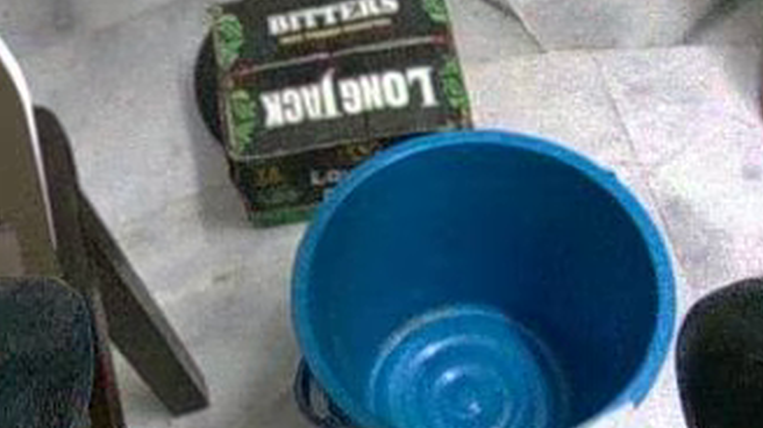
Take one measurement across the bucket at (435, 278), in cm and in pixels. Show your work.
Actual size: about 25.9 cm
Opposite edges: (322, 205), (630, 405)
Size in pixels = sqrt((630 - 322)^2 + (405 - 205)^2) = 367 px
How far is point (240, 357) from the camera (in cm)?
89.6
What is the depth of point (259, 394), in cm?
87.9
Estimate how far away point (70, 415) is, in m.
0.099
